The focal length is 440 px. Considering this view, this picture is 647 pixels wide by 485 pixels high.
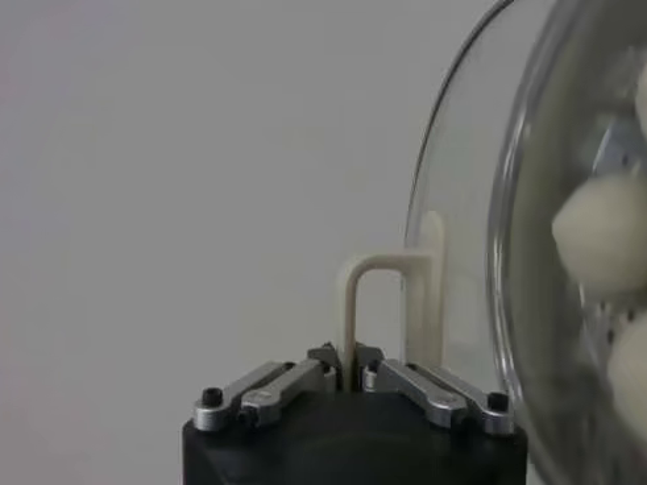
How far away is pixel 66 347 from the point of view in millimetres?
590

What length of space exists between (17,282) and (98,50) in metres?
0.33

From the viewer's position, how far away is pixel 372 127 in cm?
55.7

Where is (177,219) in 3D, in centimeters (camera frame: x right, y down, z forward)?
(-19.3, -3.0, 57.4)

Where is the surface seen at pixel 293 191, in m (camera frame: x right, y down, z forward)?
(-0.039, -0.065, 0.559)

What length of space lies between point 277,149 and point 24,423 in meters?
0.51

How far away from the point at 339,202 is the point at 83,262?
1.166 ft

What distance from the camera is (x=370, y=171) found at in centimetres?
55.7

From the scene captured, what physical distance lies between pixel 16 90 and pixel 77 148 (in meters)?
0.12

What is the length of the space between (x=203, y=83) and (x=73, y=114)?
0.18m

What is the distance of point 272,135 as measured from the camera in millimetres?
560

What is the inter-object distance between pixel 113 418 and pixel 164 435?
0.07 meters

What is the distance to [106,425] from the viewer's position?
0.58 m

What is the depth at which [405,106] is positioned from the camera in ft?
1.82

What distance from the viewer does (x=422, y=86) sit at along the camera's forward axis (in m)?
0.56

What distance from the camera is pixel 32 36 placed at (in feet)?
1.93

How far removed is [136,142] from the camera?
580 millimetres

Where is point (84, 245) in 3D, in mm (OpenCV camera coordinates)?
(-323, 4, 586)
